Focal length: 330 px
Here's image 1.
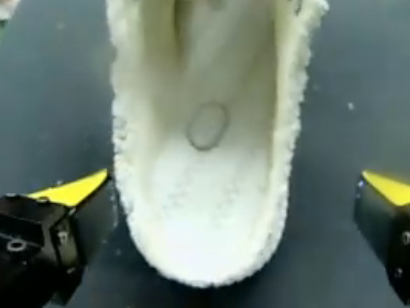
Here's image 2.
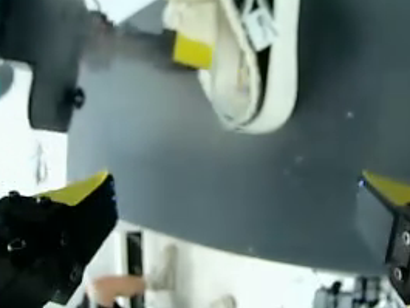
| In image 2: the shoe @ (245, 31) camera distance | 274 millimeters |
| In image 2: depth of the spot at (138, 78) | 545 millimeters |
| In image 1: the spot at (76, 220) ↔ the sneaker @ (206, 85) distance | 134 millimeters |
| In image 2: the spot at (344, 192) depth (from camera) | 276 millimeters |
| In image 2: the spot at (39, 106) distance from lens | 239 millimeters |
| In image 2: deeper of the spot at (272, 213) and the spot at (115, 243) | the spot at (115, 243) |
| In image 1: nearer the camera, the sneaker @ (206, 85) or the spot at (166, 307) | the spot at (166, 307) |
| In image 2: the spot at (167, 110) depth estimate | 475 millimeters |
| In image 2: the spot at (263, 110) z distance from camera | 299 millimeters |
